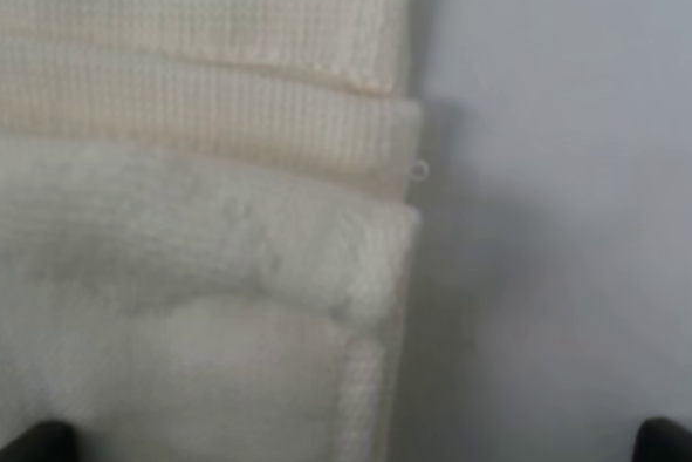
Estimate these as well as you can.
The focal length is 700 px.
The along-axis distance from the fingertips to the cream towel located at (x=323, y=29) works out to 1 cm.
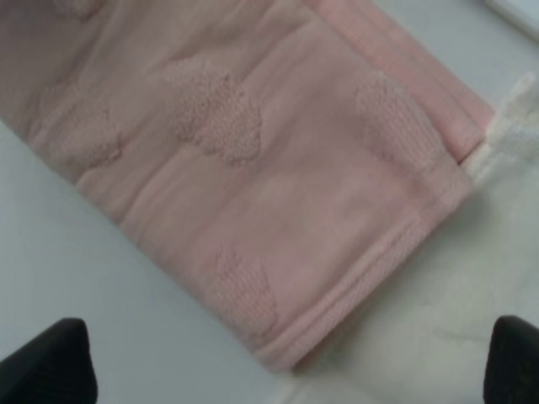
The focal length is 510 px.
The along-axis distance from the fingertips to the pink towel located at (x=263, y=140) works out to 7 cm.
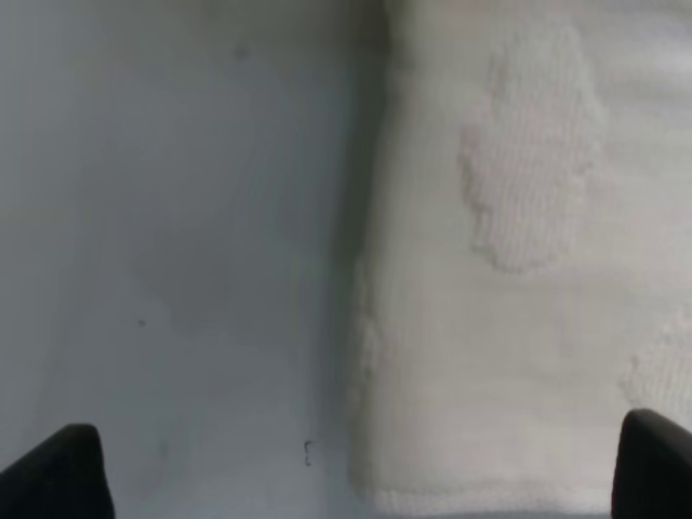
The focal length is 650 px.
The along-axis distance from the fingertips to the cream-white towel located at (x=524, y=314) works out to 4 cm.
